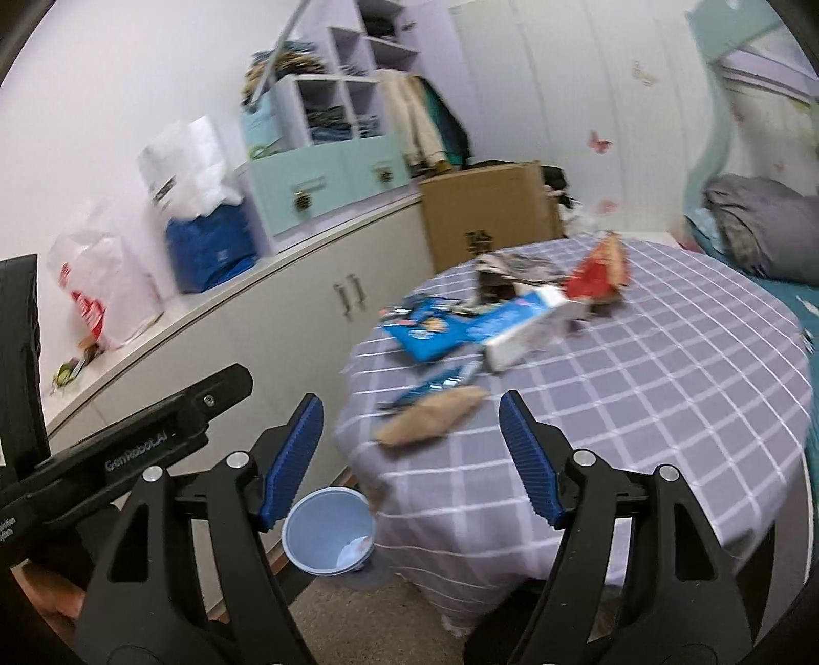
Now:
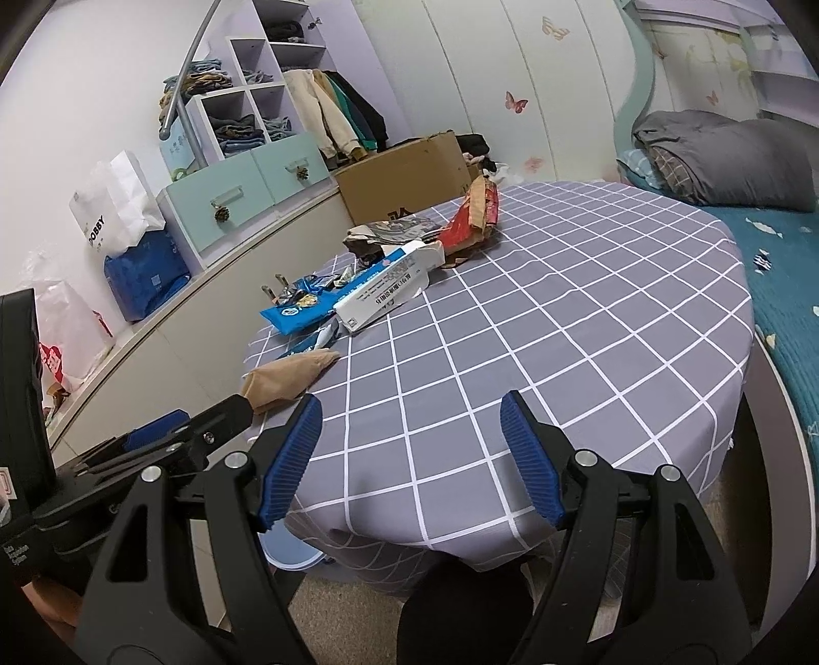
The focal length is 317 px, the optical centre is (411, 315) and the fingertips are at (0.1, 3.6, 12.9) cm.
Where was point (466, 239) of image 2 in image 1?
[602, 296]
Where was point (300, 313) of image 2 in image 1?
[432, 339]
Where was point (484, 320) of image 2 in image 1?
[627, 383]
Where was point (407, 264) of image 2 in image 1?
[557, 313]
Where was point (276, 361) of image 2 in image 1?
[433, 396]
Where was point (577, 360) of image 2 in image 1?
[703, 431]
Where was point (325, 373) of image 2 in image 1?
[476, 413]
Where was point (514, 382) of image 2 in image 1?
[657, 445]
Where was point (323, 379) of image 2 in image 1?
[475, 419]
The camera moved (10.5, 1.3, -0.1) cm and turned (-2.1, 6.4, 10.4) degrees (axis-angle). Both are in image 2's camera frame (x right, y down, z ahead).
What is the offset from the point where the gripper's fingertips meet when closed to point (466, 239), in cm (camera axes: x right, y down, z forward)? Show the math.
In image 1: (602, 296)
Lens distortion: too large to triangulate
Estimated depth ≈ 31.2 cm
Right of the camera ≈ 5.6 cm
Down from the camera ≈ -7.8 cm
From the fingertips = (right, down, depth) − fingertips = (5.6, -7.8, 31.2) − (0.1, 3.6, 12.9) = (5.5, -11.4, 18.3) cm
Would closing now pinch that exact spot? no
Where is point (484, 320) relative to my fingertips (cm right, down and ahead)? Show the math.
In image 1: (627, 383)
Lens distortion: too large to triangulate
Estimated depth ≈ 23.4 cm
Right of the camera = (x − centre x) × depth / focal length = (484 − 411) × 23.4 / 317 = 5.4 cm
Down from the camera = (y − centre y) × depth / focal length = (320 − 315) × 23.4 / 317 = 0.4 cm
From the fingertips = (right, down, depth) − fingertips = (5.4, 0.4, 23.4) − (0.1, 3.6, 12.9) = (5.3, -3.2, 10.5) cm
Would closing now pinch that exact spot? no
